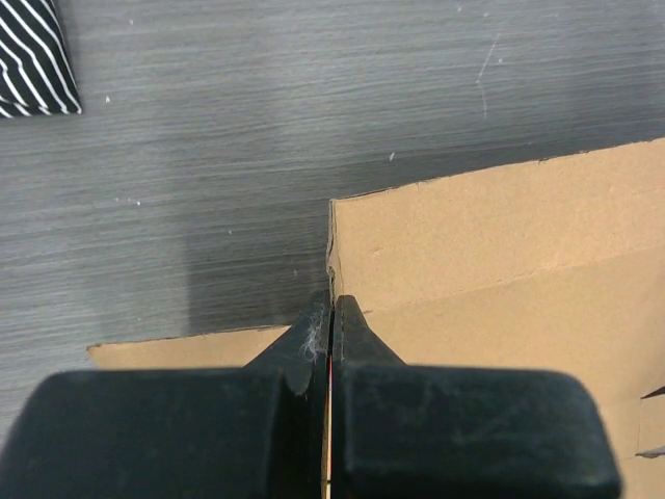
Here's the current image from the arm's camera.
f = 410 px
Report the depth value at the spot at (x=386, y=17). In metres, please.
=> 0.293 m
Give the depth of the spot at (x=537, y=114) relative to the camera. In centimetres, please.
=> 31.6 cm
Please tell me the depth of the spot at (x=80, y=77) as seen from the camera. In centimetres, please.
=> 27.1 cm
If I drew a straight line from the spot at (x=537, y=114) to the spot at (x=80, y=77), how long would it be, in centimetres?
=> 33.4 cm
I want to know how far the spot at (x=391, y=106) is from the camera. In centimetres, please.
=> 30.0 cm
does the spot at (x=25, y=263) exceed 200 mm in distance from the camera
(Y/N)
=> Y
